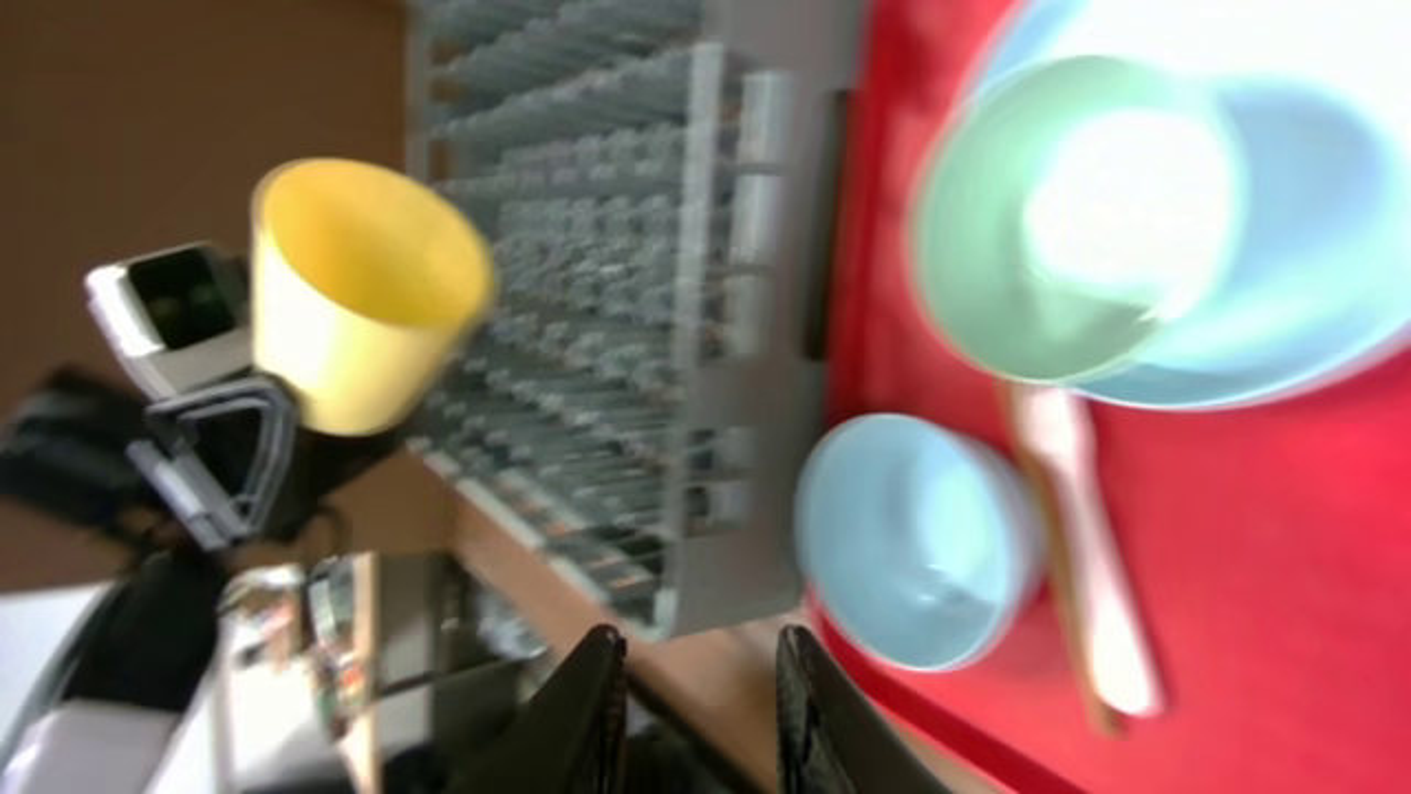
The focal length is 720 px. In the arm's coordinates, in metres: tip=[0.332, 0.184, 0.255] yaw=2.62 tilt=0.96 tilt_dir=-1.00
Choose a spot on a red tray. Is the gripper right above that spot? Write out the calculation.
Red tray: at (1257, 492)
Going straight down, the gripper lands at: (1264, 478)
Error right in the image ≈ -0.002 m
Error up in the image ≈ -0.006 m
Image right, in the arm's axes = (cos(yaw), sin(yaw)) = (cos(2.62), sin(2.62)) = (-0.867, 0.498)
Image up, in the arm's axes = (-sin(yaw), cos(yaw)) = (-0.498, -0.867)
Move = error right × image right + error up × image up = -0.002 × (-0.867, 0.498) + (-0.006) × (-0.498, -0.867) = (0.005, 0.004) m
Goal = tip + move = (0.332, 0.184) + (0.005, 0.004) = (0.337, 0.188) m
Length of the move = √(0.005² + 0.004²) = 0.006 m
Lined up (within 0.02 m)? 0.006 < 0.02, so yes
